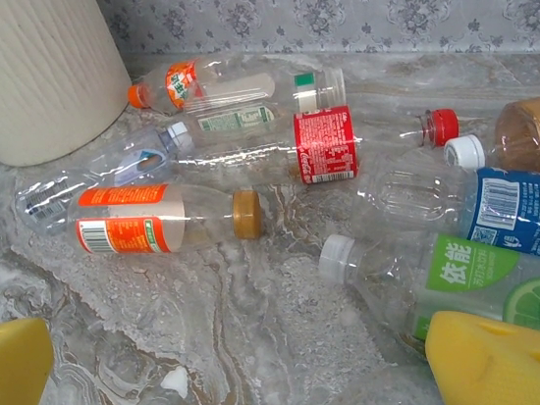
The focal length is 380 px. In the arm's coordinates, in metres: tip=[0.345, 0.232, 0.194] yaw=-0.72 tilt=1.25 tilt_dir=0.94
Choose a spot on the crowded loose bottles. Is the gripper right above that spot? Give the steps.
Crowded loose bottles: at (213, 176)
Going straight down, the gripper lands: below the image
Gap right in the image ≈ -0.067 m
Gap up in the image ≈ 0.247 m
Image right, in the arm's axes = (cos(yaw), sin(yaw)) = (cos(-0.72), sin(-0.72)) = (0.752, -0.659)
Image up, in the arm's axes = (-sin(yaw), cos(yaw)) = (0.659, 0.752)
Move = gap right · image right + gap up · image up = -0.067 · (0.752, -0.659) + 0.247 · (0.659, 0.752) = (0.112, 0.230) m
Target = tip + move = (0.345, 0.232) + (0.112, 0.230) = (0.457, 0.462) m
Length of the move = √(0.112² + 0.230²) = 0.256 m
Lined up (within 0.02 m)? 0.256 ≥ 0.02, so no
